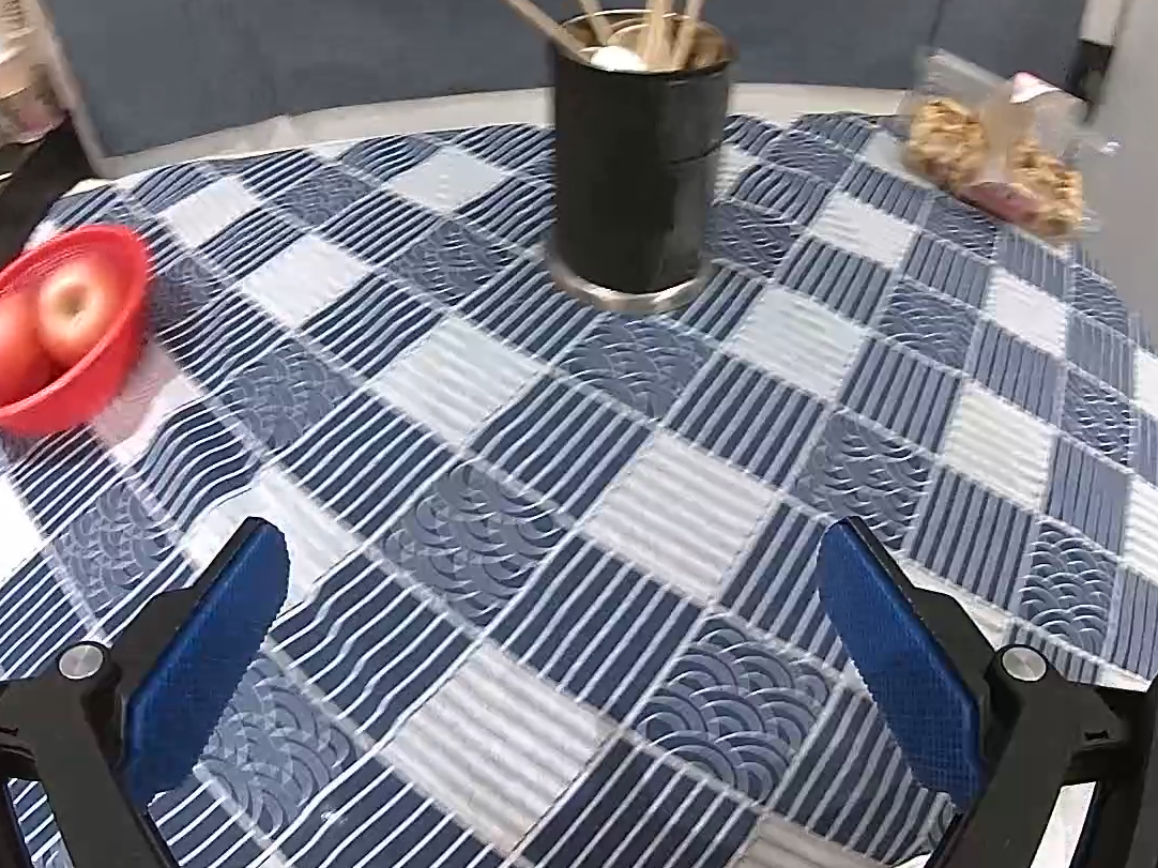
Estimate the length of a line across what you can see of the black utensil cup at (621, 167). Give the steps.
Physical span ≈ 9.2 cm
Edge pixels: (555, 166), (716, 169)
Apparent span = √((716 - 555)² + (169 - 166)²) = 161 px
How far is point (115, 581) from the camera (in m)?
0.283
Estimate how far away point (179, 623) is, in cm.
7.6
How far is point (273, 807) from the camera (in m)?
0.214
